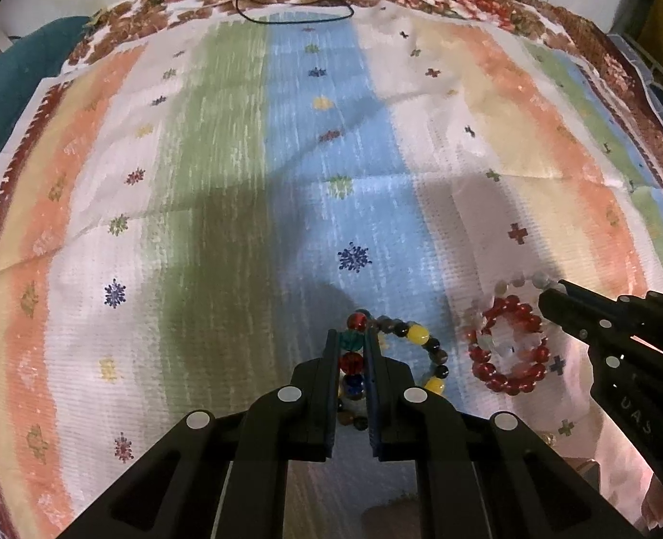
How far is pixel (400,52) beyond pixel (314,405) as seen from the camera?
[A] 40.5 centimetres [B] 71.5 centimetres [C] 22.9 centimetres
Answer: [C] 22.9 centimetres
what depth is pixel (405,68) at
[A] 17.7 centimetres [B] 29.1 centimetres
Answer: [B] 29.1 centimetres
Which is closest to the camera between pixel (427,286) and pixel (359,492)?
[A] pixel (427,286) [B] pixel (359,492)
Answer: [B] pixel (359,492)
